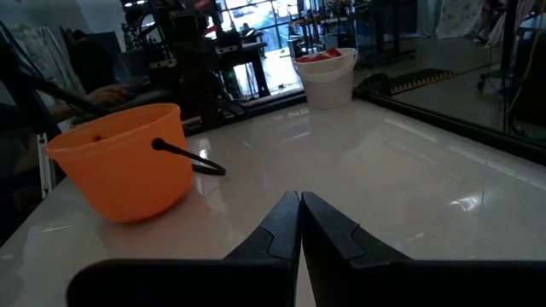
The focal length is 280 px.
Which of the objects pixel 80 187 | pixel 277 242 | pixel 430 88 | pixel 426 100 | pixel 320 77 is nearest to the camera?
pixel 277 242

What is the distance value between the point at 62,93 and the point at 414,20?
5.797 metres

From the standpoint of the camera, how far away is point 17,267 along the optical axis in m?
0.361

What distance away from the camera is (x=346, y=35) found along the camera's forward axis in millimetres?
4917

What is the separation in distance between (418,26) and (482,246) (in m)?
5.904

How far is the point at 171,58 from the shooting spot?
0.530 meters

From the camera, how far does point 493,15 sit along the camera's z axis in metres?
3.831

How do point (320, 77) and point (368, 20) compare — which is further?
point (368, 20)

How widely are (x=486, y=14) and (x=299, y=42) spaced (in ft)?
9.533

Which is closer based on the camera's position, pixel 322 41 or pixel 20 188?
pixel 20 188

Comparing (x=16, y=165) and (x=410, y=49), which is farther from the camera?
(x=410, y=49)

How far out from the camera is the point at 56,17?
3824 millimetres

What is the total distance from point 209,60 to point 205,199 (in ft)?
0.896

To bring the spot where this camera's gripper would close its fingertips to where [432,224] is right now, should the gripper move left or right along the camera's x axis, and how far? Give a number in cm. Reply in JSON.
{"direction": "right", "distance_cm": 14.9}

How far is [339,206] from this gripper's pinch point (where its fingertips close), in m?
0.240

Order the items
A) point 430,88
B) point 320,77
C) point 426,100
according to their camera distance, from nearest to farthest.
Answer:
point 320,77
point 426,100
point 430,88

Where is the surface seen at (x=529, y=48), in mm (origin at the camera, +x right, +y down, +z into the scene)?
(1669, -705, 1811)

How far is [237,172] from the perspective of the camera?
0.472 meters

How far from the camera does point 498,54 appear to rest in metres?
3.345

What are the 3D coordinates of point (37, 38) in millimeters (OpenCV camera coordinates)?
(-2846, -1398, 3295)

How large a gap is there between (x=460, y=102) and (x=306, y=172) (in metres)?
2.869

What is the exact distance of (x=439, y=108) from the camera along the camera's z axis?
263.1 cm

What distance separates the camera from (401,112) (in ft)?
1.810

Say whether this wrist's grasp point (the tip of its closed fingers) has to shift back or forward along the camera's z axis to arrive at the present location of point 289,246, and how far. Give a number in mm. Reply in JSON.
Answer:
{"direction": "back", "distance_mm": 45}

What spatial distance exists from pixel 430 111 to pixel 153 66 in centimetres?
51.4

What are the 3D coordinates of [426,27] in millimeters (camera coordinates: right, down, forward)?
(2725, -2298, 4948)

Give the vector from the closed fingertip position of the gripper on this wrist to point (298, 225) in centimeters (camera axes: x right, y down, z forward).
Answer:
(-0.4, 0.1, -3.2)
